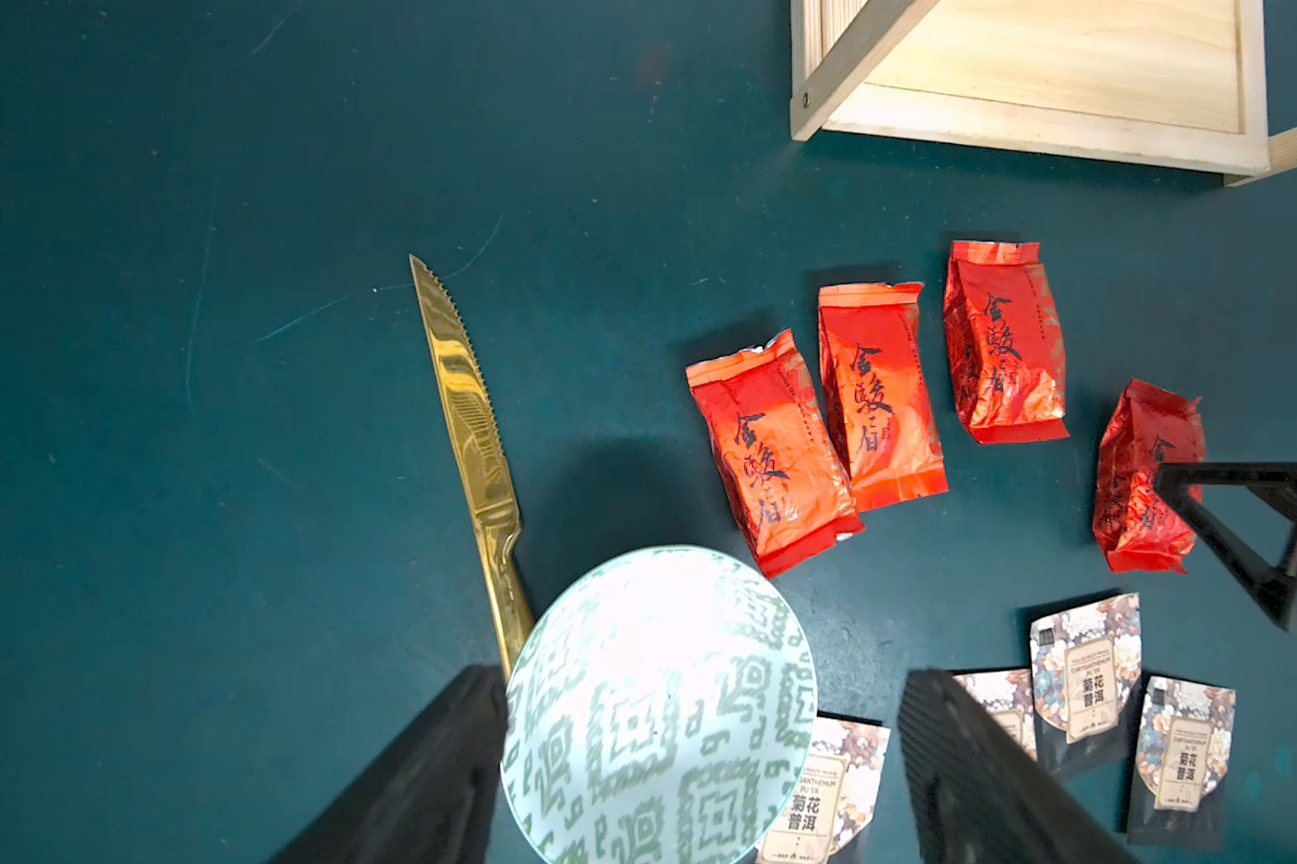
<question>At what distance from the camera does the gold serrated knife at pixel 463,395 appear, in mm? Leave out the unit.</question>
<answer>240</answer>
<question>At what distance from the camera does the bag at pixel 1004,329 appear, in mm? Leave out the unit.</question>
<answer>282</answer>
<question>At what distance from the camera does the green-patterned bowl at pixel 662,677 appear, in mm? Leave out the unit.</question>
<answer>249</answer>
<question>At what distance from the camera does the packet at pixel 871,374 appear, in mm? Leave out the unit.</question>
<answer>267</answer>
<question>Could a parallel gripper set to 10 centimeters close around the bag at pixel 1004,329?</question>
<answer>yes</answer>
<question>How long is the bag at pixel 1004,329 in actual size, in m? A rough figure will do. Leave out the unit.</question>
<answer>0.10</answer>
